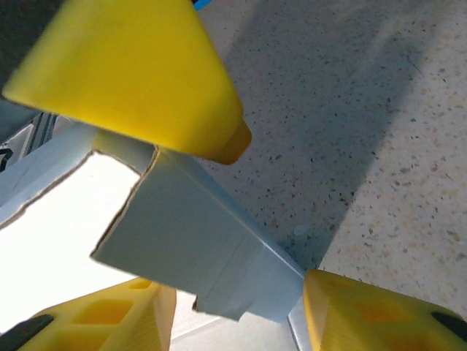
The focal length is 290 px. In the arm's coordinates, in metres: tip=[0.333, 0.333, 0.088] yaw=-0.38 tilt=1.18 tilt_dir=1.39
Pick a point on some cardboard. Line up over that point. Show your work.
Cardboard: pixel (179, 233)
Where the gripper would land: (238, 284)
Gap right in the image ~ 0.002 m
Gap up in the image ~ 0.001 m
Image right, in the arm's axes = (cos(yaw), sin(yaw)) = (cos(-0.38), sin(-0.38)) = (0.929, -0.371)
Image up, in the arm's axes = (-sin(yaw), cos(yaw)) = (0.371, 0.929)
Move = gap right * image right + gap up * image up = 0.002 * (0.929, -0.371) + 0.001 * (0.371, 0.929) = (0.002, 0.000) m
New position = tip + move = (0.333, 0.333) + (0.002, 0.000) = (0.335, 0.333) m
Distance to move = sqrt(0.002**2 + 0.000**2) = 0.002 m
Lined up before the move (within 0.02 m)? 0.002 < 0.02, so yes
